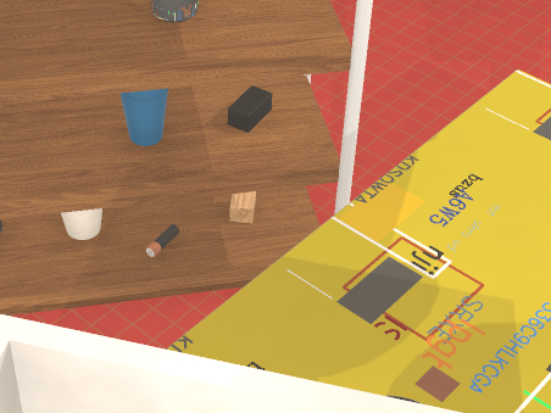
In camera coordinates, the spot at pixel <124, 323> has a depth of 1.61 metres.
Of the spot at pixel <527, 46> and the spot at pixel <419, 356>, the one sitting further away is the spot at pixel <527, 46>.
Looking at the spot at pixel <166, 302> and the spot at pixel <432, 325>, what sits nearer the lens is the spot at pixel <432, 325>.
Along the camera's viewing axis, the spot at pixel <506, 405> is 0.68 metres out.
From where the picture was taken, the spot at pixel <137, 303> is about 1.64 metres away.
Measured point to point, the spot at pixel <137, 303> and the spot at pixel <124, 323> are 0.04 metres apart.
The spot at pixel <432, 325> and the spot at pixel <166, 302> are 0.96 metres apart.
